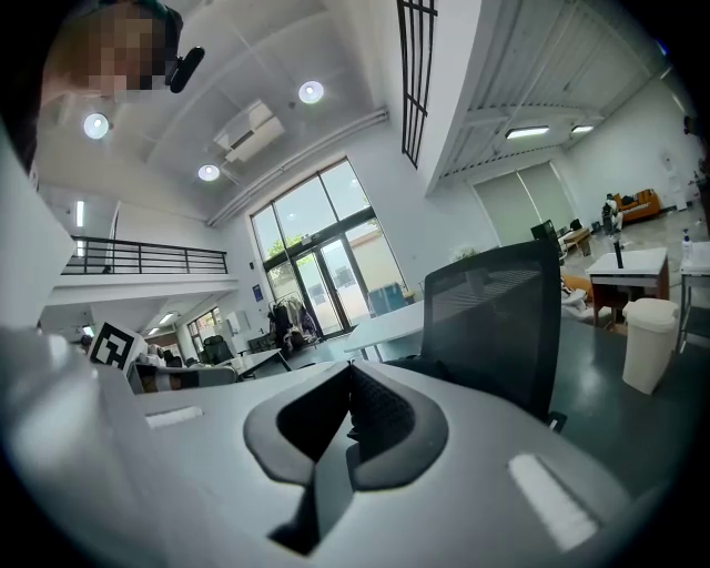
distance camera point 323,342
Report lengths in m. Format: JSON
=> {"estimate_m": 4.05}
distance camera point 355,192
Report lengths in m. Format: JSON
=> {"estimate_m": 3.93}
distance camera point 444,173
Report lengths in m. Format: JSON
=> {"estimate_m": 3.03}
distance camera point 263,184
Report lengths in m. Format: JSON
=> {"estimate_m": 3.93}
distance camera point 399,219
Report lengths in m. Format: JSON
=> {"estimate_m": 3.47}
